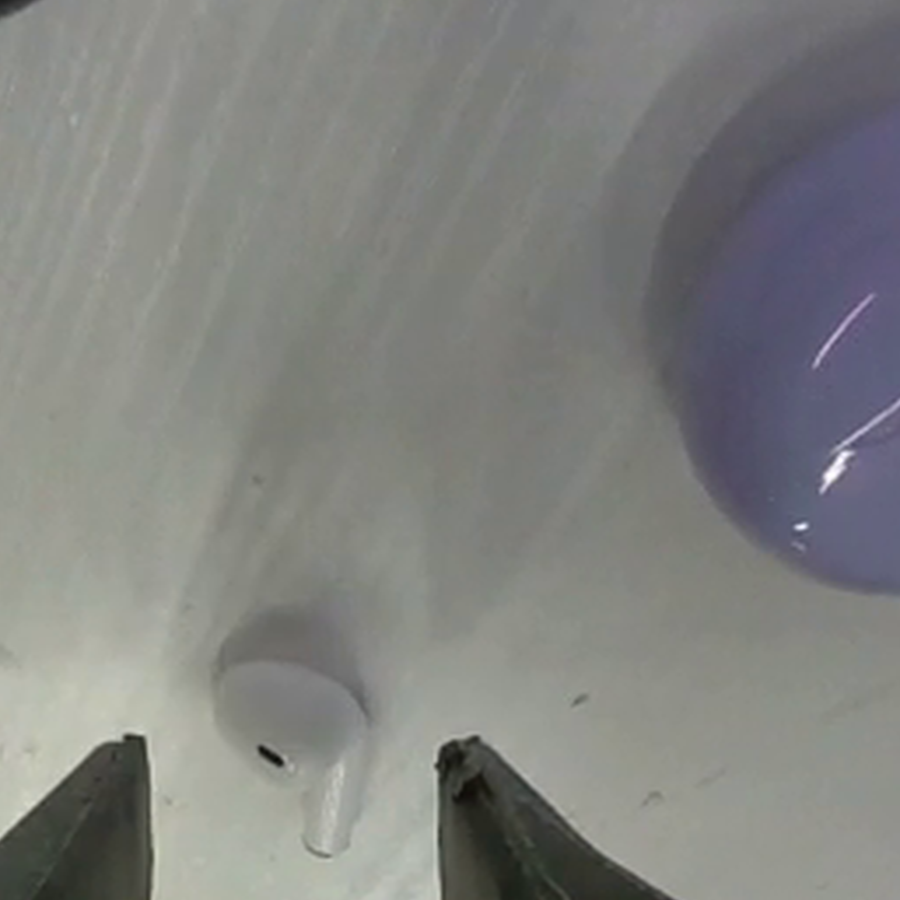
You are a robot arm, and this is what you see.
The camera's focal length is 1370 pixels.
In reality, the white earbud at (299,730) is 15 mm wide.
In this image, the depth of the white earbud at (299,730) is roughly 166 mm.
